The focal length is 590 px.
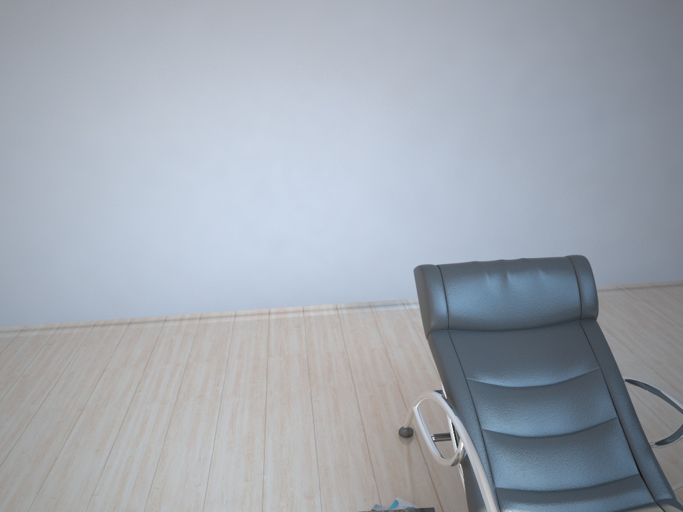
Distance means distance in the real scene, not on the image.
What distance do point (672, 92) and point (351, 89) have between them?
223 centimetres

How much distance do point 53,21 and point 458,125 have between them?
2624 mm

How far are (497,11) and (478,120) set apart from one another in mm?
692

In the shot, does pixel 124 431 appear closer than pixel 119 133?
Yes

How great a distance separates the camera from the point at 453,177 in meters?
4.14

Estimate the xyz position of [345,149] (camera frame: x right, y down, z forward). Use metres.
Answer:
(0.03, -0.72, 4.00)

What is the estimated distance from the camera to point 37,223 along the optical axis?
156 inches

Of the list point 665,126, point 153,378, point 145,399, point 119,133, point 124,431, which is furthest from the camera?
point 665,126

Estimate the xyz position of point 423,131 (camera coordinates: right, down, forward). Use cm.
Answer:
(55, -85, 401)

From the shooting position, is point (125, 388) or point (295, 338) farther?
point (295, 338)

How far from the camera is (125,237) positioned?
4048 millimetres

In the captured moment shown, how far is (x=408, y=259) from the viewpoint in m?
4.31

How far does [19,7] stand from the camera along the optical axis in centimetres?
352

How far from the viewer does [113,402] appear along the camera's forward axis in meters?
3.30

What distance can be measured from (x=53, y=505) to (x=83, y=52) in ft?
8.50

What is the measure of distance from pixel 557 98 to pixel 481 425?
2710 millimetres

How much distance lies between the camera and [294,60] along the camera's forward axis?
378 centimetres

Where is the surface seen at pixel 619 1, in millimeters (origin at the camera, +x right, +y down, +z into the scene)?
(1810, -1658, 3855)

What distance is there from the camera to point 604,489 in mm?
2036

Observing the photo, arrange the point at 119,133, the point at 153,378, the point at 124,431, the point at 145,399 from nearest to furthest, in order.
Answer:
the point at 124,431 < the point at 145,399 < the point at 153,378 < the point at 119,133

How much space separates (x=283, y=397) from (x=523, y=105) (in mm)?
2494

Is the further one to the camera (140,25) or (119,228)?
(119,228)

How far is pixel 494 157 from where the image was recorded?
4118 millimetres
